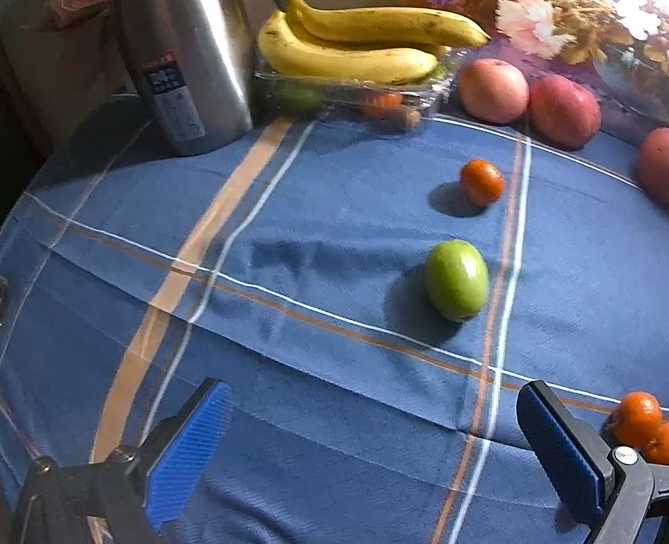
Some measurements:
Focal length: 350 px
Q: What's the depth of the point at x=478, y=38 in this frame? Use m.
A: 0.233 m.
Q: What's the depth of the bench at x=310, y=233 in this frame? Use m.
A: 0.246 m.
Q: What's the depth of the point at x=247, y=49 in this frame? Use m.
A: 0.277 m.
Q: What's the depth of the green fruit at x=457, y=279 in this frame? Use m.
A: 0.184 m.
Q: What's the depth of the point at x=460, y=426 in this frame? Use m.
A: 0.171 m.
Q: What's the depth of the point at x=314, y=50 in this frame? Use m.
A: 0.265 m.
